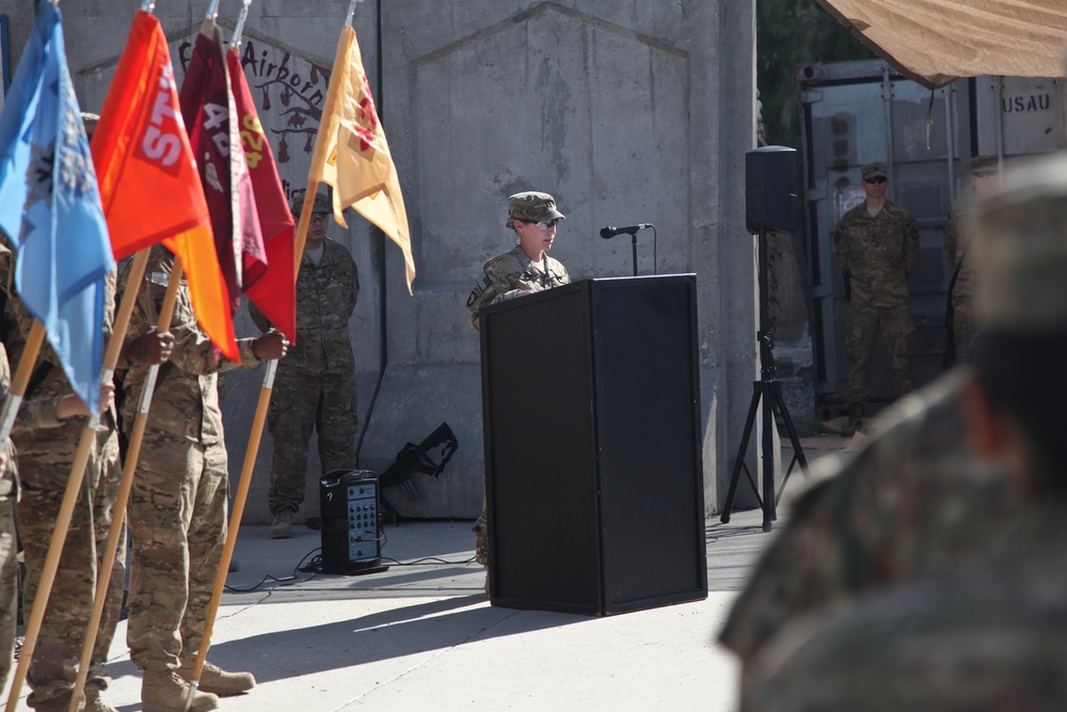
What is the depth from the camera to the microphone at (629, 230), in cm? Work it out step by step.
Edges: (599, 231), (653, 227)
True span across the view ≈ 28.2 cm
Span in pixels = √((653 − 599)² + (231 − 227)²) = 54 px
Focal length ≈ 2530 px
Depth = focal length × true span ÷ span in pixels = 2530 × 28.2 ÷ 54 = 1321.2 cm
